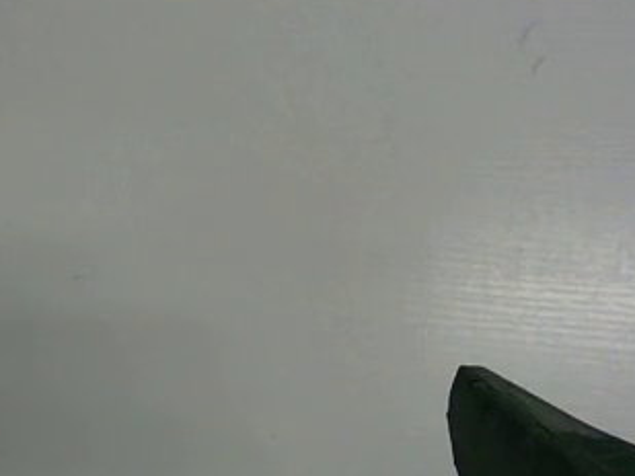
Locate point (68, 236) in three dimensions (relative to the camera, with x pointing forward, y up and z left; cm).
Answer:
(40.6, 0.1, 12.9)

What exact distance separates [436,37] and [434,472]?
0.216 metres

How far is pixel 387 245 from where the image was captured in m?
0.407

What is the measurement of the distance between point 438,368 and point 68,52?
0.249 m

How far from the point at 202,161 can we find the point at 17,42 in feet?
0.384

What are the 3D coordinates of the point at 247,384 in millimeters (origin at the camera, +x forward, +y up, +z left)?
(401, -74, 36)

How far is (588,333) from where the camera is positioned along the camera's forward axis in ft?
1.324

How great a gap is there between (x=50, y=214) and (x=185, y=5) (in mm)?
128

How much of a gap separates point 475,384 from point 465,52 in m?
0.306

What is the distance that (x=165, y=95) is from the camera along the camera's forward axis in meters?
0.412

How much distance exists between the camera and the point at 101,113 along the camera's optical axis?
41.1 cm

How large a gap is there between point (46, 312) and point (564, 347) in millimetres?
260

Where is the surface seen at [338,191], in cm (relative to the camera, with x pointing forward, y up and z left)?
(40.9, 2.3, -0.9)

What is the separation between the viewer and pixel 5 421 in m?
0.398

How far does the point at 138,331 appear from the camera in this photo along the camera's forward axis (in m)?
0.402

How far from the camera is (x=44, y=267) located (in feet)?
1.326

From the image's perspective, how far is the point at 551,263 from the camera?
40.6cm

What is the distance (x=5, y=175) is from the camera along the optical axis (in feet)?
1.338
